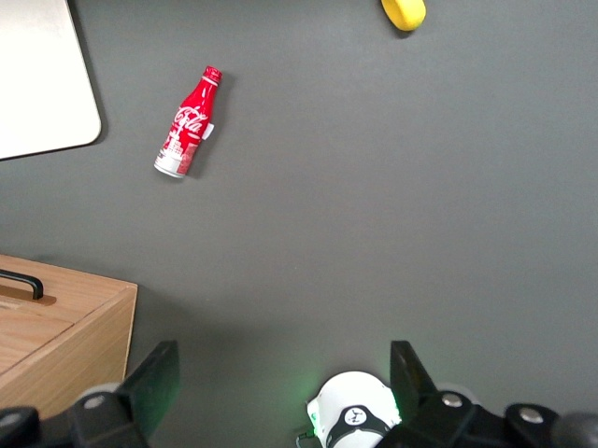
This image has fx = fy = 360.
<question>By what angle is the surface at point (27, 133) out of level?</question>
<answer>1 deg</answer>
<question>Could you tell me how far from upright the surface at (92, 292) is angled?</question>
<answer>6 deg</answer>
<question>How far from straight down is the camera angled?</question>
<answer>11 deg</answer>
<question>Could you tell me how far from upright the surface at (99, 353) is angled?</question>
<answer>5 deg</answer>
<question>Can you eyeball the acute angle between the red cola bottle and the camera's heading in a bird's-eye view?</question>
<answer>23 deg</answer>
